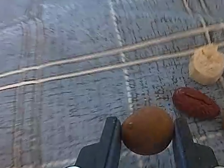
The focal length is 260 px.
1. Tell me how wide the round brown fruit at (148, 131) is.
2.4 centimeters
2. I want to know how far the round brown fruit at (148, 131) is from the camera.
10.9 centimeters
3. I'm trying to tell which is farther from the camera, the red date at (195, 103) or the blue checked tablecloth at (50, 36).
The blue checked tablecloth
